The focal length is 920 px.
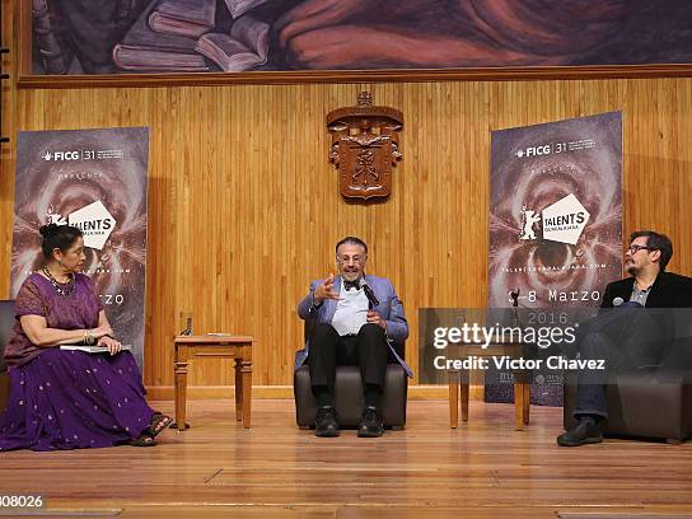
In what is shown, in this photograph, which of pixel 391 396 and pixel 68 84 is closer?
pixel 391 396

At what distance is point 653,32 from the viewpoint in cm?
635

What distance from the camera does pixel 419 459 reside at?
3710 mm

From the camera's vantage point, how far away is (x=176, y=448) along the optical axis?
4.06 m

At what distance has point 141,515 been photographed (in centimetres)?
256

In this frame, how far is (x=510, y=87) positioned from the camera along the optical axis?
649cm

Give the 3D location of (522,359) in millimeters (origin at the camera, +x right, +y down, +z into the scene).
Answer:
(938, 532, 4892)

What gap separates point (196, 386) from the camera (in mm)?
6538

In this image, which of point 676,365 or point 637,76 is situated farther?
point 637,76

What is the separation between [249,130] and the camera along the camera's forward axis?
662cm

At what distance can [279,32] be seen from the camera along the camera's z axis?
659cm

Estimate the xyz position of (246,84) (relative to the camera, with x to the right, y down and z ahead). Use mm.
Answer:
(-719, -1260, 6623)

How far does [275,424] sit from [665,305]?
83.4 inches

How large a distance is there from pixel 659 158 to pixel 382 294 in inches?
99.1

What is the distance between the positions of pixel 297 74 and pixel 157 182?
1271 mm

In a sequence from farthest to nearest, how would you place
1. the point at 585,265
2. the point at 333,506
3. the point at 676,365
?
1. the point at 585,265
2. the point at 676,365
3. the point at 333,506

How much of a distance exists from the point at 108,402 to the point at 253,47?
3255mm

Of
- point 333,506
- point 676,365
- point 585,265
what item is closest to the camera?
point 333,506

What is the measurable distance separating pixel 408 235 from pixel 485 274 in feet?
1.97

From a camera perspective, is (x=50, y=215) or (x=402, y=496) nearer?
(x=402, y=496)

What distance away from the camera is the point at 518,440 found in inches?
170

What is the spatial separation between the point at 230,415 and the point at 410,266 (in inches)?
69.9

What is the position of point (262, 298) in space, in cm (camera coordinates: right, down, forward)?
(-59, 28, 656)
